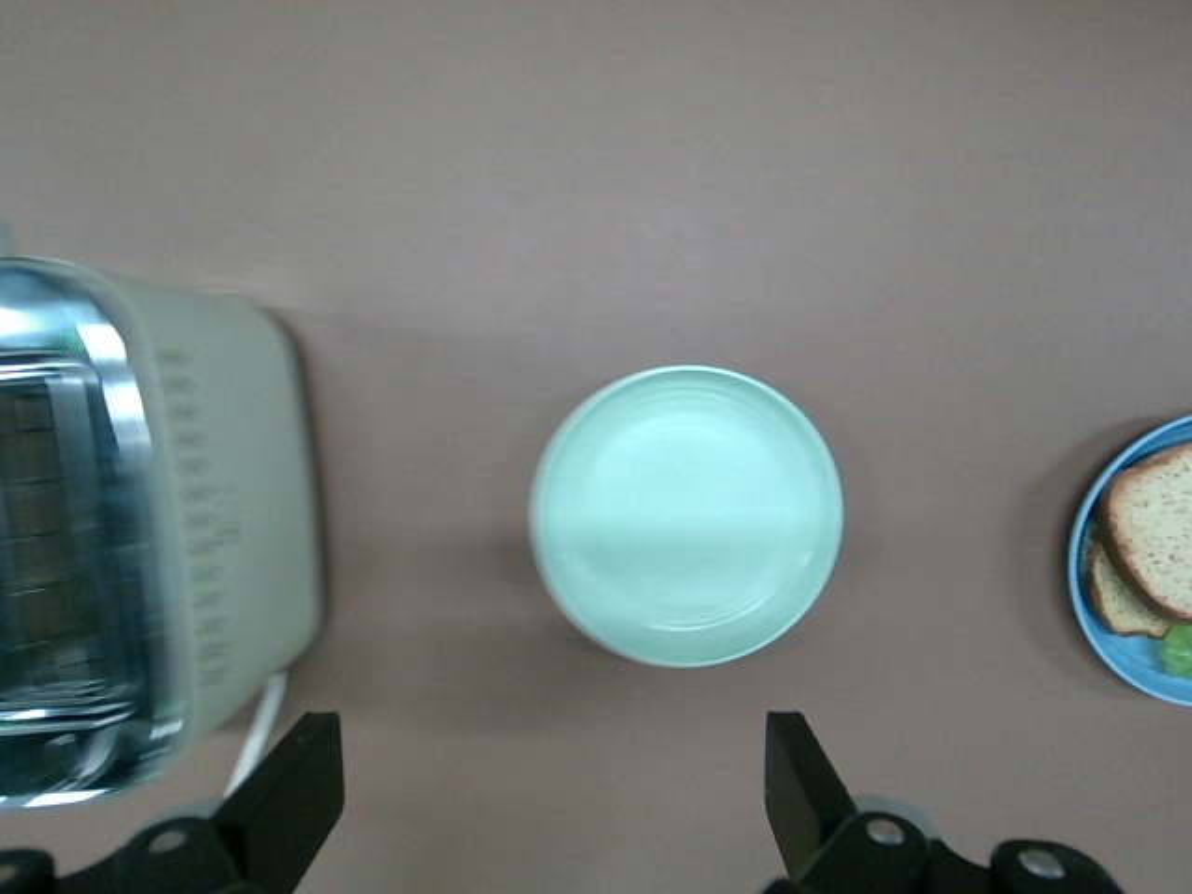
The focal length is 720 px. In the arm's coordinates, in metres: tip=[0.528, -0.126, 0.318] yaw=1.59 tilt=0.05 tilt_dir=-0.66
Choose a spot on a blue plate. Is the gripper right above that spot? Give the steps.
Blue plate: at (690, 511)
Where the gripper would land: (602, 485)
Gap right in the picture: about 0.059 m
Gap up in the picture: about -0.018 m
Picture right, in the arm's axes = (cos(yaw), sin(yaw)) = (cos(1.59), sin(1.59)) = (-0.019, 1.000)
Picture up, in the arm's axes = (-sin(yaw), cos(yaw)) = (-1.000, -0.019)
Move = gap right * picture right + gap up * picture up = 0.059 * (-0.019, 1.000) + (-0.018) * (-1.000, -0.019) = (0.017, 0.059) m
Target = tip + move = (0.528, -0.126) + (0.017, 0.059) = (0.545, -0.067) m
Length of the move = sqrt(0.017^2 + 0.059^2) = 0.061 m
Lined up (within 0.02 m)? 0.061 >= 0.02, so no
